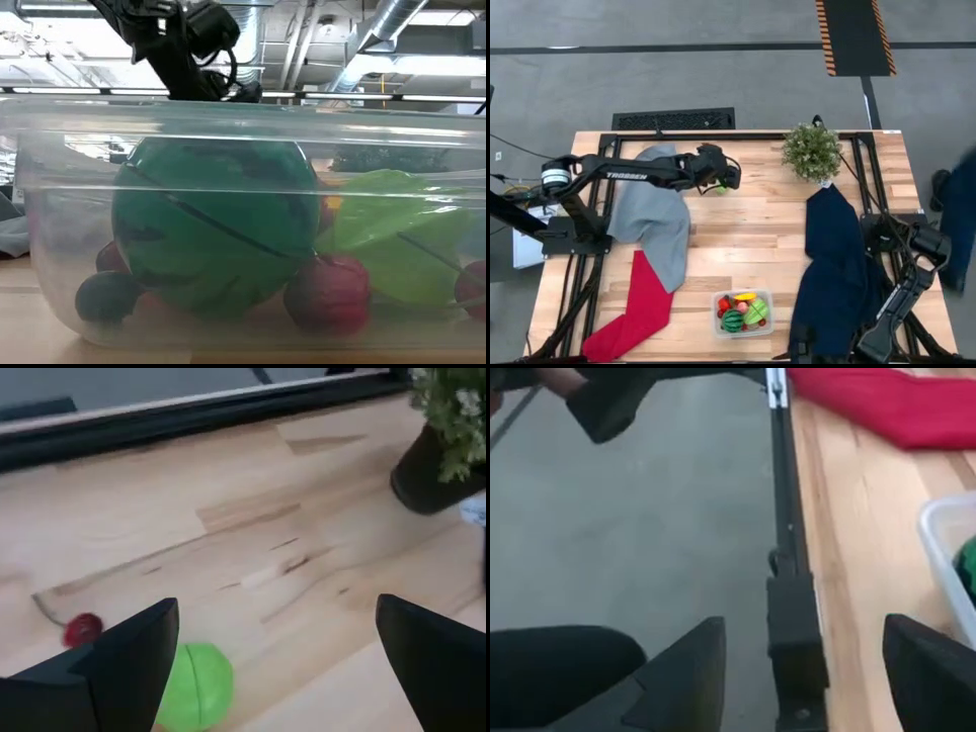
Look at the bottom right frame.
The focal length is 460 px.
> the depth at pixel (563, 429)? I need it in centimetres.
254.2
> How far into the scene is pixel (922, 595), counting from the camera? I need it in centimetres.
27.9
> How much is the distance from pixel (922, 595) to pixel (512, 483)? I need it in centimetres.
226.4
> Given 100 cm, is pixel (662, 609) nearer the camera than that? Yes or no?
no
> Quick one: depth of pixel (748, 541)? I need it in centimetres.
164.3
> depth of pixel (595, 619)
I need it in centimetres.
149.0
